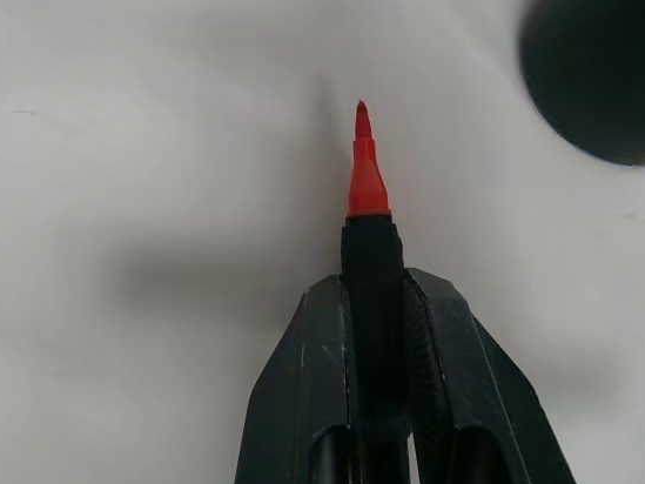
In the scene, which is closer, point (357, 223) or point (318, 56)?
point (357, 223)

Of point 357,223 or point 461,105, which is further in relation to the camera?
point 461,105

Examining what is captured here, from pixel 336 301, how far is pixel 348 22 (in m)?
0.079

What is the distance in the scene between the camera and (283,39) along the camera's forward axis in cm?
11.7

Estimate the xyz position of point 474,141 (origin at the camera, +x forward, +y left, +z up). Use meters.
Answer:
(0.120, -0.039, 0.026)

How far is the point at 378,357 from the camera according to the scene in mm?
86

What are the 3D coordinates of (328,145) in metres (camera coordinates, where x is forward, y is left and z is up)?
(0.113, -0.001, 0.023)

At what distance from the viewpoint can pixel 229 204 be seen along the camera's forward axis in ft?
0.350

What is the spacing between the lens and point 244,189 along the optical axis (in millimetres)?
108

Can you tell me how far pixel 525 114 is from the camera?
125 millimetres

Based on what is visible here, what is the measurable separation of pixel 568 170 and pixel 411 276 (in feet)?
0.219

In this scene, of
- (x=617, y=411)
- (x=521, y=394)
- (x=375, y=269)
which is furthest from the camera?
(x=617, y=411)

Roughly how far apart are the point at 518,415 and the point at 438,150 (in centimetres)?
7.3

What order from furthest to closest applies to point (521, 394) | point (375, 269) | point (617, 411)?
1. point (617, 411)
2. point (375, 269)
3. point (521, 394)

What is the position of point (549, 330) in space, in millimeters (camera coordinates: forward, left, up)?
(112, -56, -22)

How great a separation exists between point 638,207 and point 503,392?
9.3 cm

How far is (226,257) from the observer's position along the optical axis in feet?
0.345

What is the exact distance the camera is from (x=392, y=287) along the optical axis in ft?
0.291

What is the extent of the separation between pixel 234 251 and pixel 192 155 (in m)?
0.024

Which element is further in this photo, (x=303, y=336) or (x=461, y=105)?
(x=461, y=105)

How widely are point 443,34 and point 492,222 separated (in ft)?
0.174

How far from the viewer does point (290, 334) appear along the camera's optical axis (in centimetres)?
7.4

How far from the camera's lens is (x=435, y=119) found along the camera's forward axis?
0.119 m
